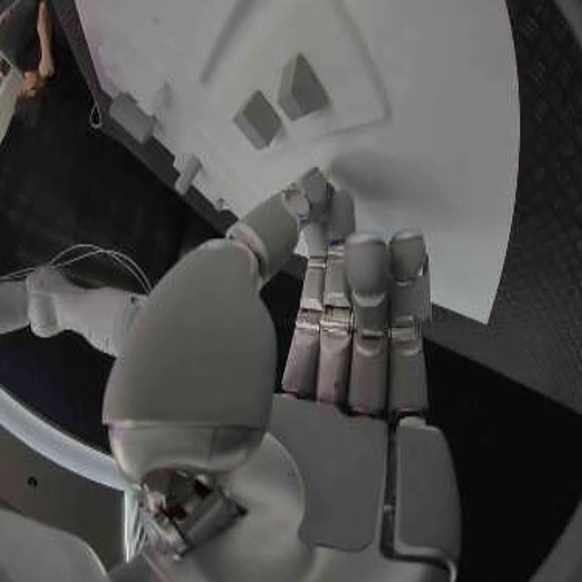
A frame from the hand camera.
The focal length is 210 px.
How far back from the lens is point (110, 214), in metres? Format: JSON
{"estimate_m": 0.469}
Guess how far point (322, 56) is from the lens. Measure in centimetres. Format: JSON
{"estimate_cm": 6.1}
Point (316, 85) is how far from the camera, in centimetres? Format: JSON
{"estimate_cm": 7.1}
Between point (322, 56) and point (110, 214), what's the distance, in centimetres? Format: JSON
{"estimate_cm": 69.5}
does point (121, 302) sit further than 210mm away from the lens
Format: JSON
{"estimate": true}
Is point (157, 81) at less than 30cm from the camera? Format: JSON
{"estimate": true}
